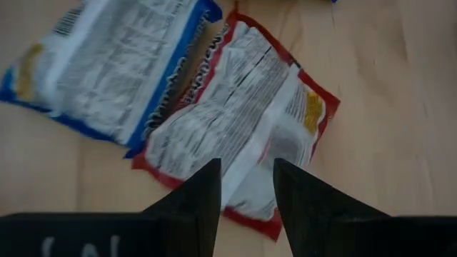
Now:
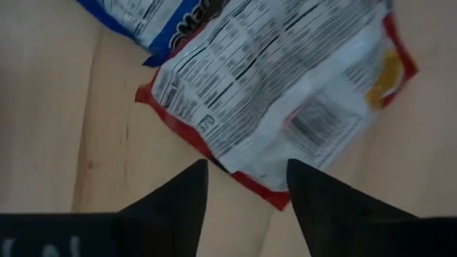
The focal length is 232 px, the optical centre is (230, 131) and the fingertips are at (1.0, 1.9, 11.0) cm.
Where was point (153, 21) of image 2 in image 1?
[127, 125]
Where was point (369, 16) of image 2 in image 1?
[286, 73]
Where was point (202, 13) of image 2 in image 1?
[164, 109]
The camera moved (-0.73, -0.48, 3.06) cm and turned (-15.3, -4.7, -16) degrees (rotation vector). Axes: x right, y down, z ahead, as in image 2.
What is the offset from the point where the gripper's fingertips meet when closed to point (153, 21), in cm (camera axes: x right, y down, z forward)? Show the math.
Same point in image 1: (127, 125)
Lens distortion: small
Without the rotation = (127, 125) rotated by (15.3, 4.7, 16) degrees = (158, 36)
Disparity in y = 36 - 21 = 15 px
Pixels from centre = 36 - 131 = -95 px
Depth = (focal length * move down - pixels from centre * move ahead) / disparity = (232 * (-0.48) - (-95) * 3.06) / 15 = (-111.36 - (-290.7)) / 15 = 179.34 / 15 = 12.0 cm
Right of the camera = (x - centre x) * depth / focal length = (153 - 230) * 12.0 / 232 = -4.0 cm
Down from the camera = (y - centre y) * depth / focal length = (21 - 131) * 12.0 / 232 = -5.7 cm
From the fingertips = (right, down, depth) - fingertips = (-4.0, -5.7, 12.0) - (1.0, 1.9, 11.0) = (-5.0, -7.6, 1.0) cm
Would the fingertips close on that exact spot? no
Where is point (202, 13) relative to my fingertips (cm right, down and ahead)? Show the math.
Same point in image 1: (164, 109)
Lens distortion: small
Without the rotation = (164, 109) rotated by (15.3, 4.7, 16) degrees = (198, 29)
Disparity in y = 29 - 13 = 16 px
Pixels from centre = 29 - 131 = -102 px
Depth = (focal length * move down - pixels from centre * move ahead) / disparity = (232 * (-0.48) - (-102) * 3.06) / 16 = (-111.36 - (-312.12)) / 16 = 200.76 / 16 = 12.5 cm
Right of the camera = (x - centre x) * depth / focal length = (202 - 230) * 12.5 / 232 = -1.5 cm
Down from the camera = (y - centre y) * depth / focal length = (13 - 131) * 12.5 / 232 = -6.4 cm
From the fingertips = (right, down, depth) - fingertips = (-1.5, -6.4, 12.5) - (1.0, 1.9, 11.0) = (-2.5, -8.3, 1.5) cm
Would the fingertips close on that exact spot? no
